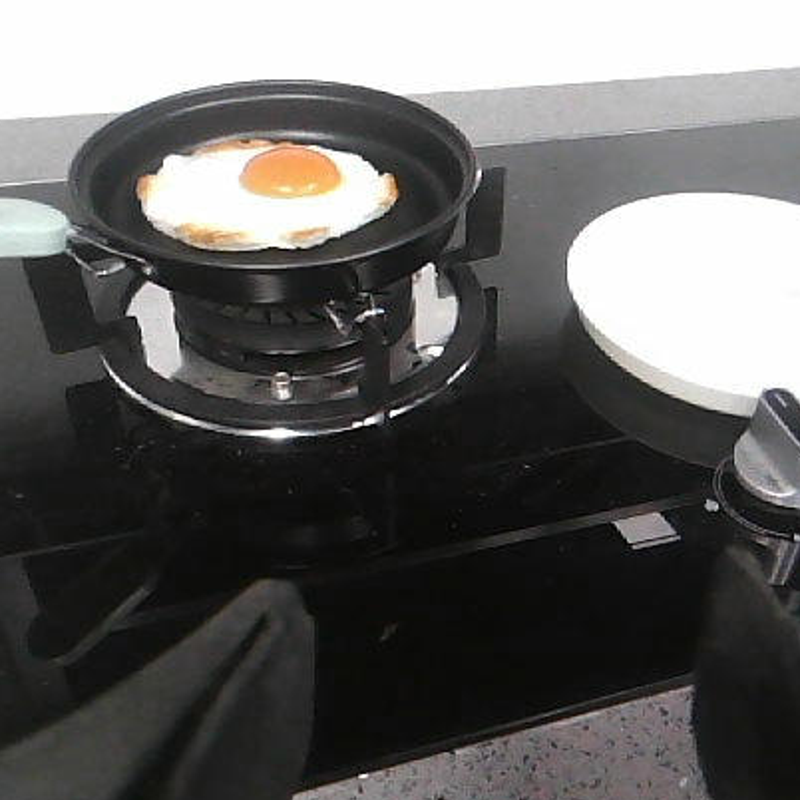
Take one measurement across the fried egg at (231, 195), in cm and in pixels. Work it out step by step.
Real size ≈ 10.7 cm
Edges: (138, 195), (397, 195)
Apparent size = 397 − 138 = 259 px
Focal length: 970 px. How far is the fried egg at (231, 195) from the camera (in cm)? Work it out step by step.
Depth = focal length × real size ÷ apparent size = 970 × 10.7 ÷ 259 = 40.1 cm
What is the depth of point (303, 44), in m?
0.652
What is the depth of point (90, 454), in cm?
39.3
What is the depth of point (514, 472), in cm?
40.1
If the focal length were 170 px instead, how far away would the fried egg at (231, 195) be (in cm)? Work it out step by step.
Depth = focal length × real size ÷ apparent size = 170 × 10.7 ÷ 259 = 7.0 cm
